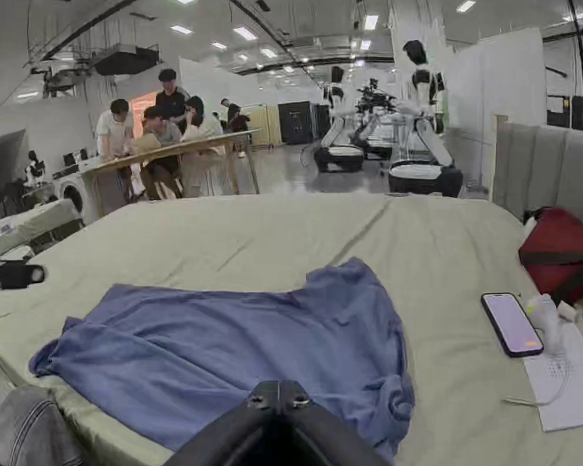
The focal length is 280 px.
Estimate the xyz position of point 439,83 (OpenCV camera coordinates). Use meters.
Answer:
(1.328, -1.380, 2.050)

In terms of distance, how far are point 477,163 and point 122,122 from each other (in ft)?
13.721

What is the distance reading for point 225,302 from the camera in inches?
20.06

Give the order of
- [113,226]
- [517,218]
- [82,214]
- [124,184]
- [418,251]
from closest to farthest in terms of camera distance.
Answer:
[418,251] < [517,218] < [113,226] < [82,214] < [124,184]

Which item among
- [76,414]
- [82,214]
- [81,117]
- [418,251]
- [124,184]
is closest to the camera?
[76,414]

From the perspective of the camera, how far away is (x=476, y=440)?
0.210 m

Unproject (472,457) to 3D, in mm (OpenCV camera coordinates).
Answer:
(211, 241, 192)

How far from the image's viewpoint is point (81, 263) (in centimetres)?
77.7

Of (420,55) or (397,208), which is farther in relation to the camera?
(420,55)

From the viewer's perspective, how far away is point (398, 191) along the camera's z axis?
250.8cm

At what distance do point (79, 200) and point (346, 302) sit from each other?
3.199 meters

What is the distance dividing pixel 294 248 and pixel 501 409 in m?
0.577

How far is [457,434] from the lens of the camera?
0.225 metres

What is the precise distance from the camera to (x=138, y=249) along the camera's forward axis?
0.820 metres

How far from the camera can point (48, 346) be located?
1.158 feet

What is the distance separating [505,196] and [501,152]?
179mm

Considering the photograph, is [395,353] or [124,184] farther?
[124,184]

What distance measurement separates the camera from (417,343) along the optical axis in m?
0.375

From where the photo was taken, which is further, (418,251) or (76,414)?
(418,251)

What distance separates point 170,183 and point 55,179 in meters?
1.461

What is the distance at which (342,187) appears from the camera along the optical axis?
10.548 ft

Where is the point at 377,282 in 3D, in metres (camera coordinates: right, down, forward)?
(0.170, 0.095, 0.515)

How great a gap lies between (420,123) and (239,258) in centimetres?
235.7
